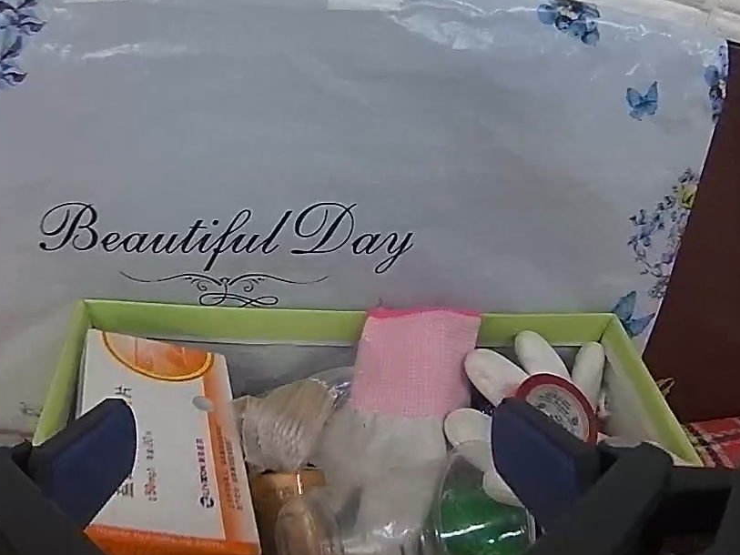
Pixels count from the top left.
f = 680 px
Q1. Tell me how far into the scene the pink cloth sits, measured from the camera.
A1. about 30.2 centimeters

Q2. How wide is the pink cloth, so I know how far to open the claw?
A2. about 5.0 centimeters

